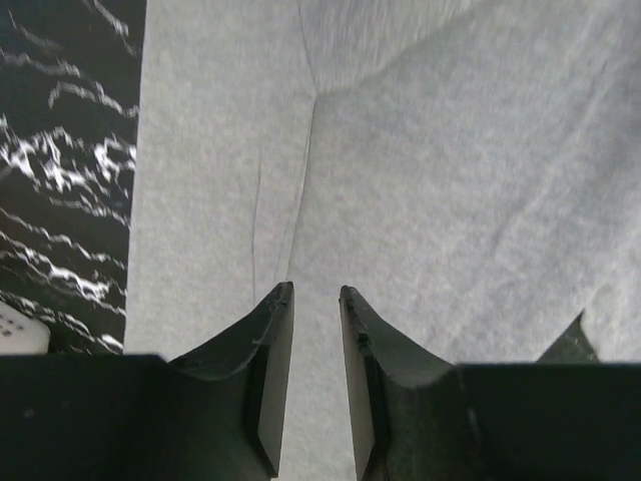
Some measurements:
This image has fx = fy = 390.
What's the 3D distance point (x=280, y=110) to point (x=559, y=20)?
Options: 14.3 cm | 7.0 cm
14.3 cm
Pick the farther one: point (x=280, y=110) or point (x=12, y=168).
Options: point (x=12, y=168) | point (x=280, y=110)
point (x=12, y=168)
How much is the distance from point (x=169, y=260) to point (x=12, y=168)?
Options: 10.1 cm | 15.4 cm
15.4 cm
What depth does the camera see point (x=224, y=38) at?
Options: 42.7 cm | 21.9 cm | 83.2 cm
21.9 cm
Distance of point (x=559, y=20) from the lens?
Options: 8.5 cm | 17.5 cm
17.5 cm
